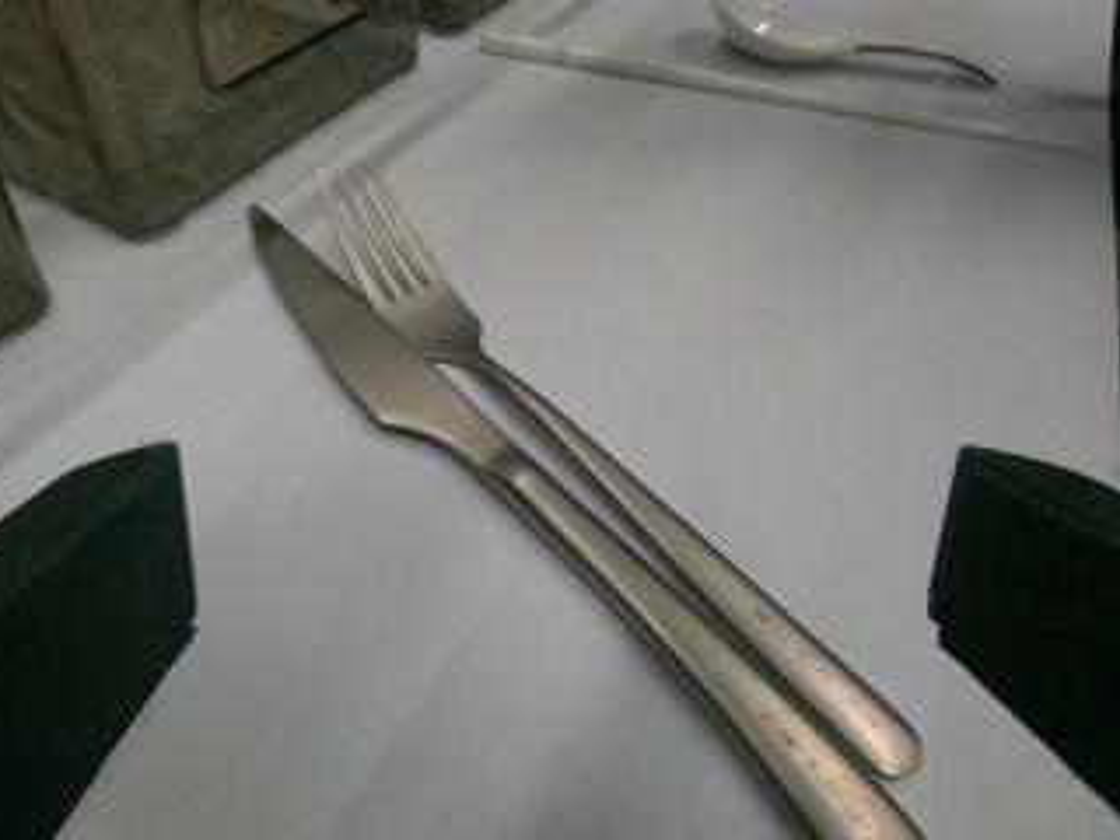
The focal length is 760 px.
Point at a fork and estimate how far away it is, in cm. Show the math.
Location: (393, 267)
Opposite edges: (318, 179), (889, 776)
Span in pixels = √((889 − 318)² + (776 − 179)²) = 826 px
Actual span ≈ 22.1 cm
Distance from the camera = focal length × actual span ÷ span in pixels = 760 × 22.1 ÷ 826 = 20.3 cm
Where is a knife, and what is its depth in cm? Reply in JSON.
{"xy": [834, 799], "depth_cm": 13.4}
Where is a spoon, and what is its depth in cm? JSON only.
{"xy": [785, 43], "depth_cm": 32.3}
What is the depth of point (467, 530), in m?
0.169
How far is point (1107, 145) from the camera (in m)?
0.313
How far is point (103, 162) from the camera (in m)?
0.204
